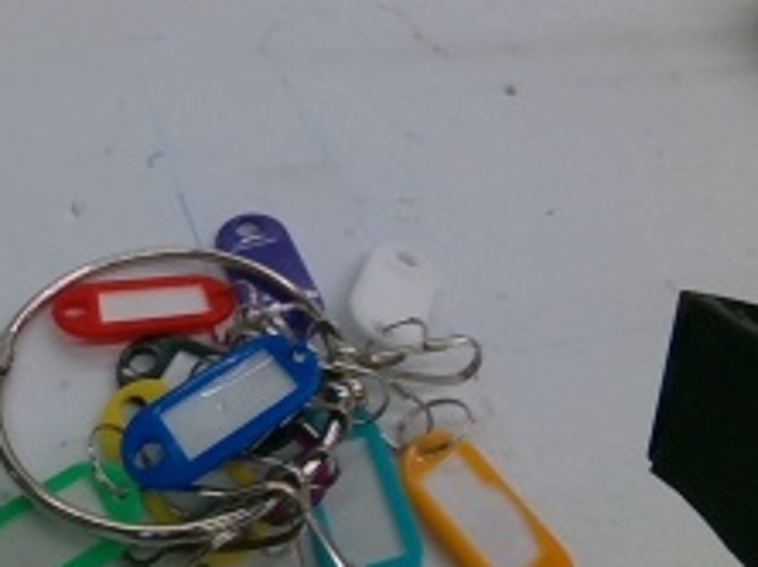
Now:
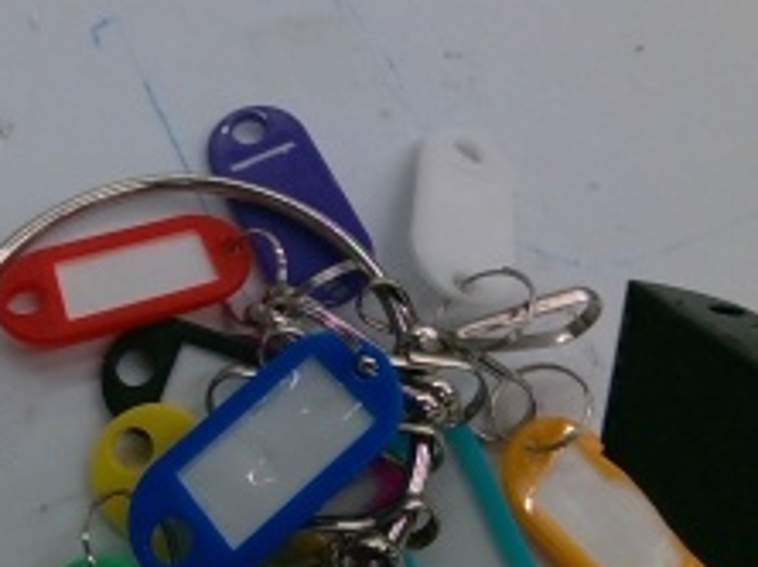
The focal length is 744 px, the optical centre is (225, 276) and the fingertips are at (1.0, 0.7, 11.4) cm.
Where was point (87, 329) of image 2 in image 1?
[114, 331]
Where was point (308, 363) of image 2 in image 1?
[260, 352]
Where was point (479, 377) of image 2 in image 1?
[388, 391]
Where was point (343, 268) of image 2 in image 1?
[294, 306]
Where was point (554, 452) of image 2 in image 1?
[443, 454]
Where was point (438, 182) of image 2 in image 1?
[378, 273]
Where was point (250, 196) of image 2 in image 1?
[241, 266]
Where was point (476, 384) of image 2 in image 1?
[384, 394]
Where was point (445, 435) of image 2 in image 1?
[356, 425]
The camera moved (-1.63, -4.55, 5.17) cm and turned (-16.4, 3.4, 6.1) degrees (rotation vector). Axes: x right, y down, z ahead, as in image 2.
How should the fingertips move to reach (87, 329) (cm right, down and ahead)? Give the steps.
Match in image 1: (114, 331)
Lens distortion: small
Corrected for the turn = (114, 331) rotated by (16.4, -3.4, -6.1) degrees = (61, 130)
Shift in y = 130 - 329 = -199 px
Pixels from centre = 130 - 276 = -146 px
Depth = (focal length × move down - pixels from centre × move ahead) / shift = (744 × (-4.55) - (-146) × 5.17) / (-199) = (-3385.2 - (-754.82)) / (-199) = -2630.38 / (-199) = 13.2 cm
Right of the camera = (x - centre x) × depth / focal length = (87 - 225) × 13.2 / 744 = -2.4 cm
Down from the camera = (y - centre y) × depth / focal length = (329 - 276) × 13.2 / 744 = 0.9 cm
From the fingertips = (right, down, depth) - fingertips = (-2.4, 0.9, 13.2) - (1.0, 0.7, 11.4) = (-3.4, 0.2, 1.8) cm
Between the fingers? no
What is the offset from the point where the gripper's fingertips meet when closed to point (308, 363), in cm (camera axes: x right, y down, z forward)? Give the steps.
Match in image 1: (260, 352)
Lens distortion: small
Corrected for the turn = (260, 352) rotated by (16.4, -3.4, -6.1) degrees = (212, 136)
Shift in y = 136 - 363 = -227 px
Pixels from centre = 136 - 276 = -140 px
Depth = (focal length × move down - pixels from centre × move ahead) / shift = (744 × (-4.55) - (-140) × 5.17) / (-227) = (-3385.2 - (-723.8)) / (-227) = -2661.4 / (-227) = 11.7 cm
Right of the camera = (x - centre x) × depth / focal length = (308 - 225) × 11.7 / 744 = 1.3 cm
Down from the camera = (y - centre y) × depth / focal length = (363 - 276) × 11.7 / 744 = 1.4 cm
From the fingertips = (right, down, depth) - fingertips = (1.3, 1.4, 11.7) - (1.0, 0.7, 11.4) = (0.3, 0.7, 0.3) cm
Between the fingers? yes
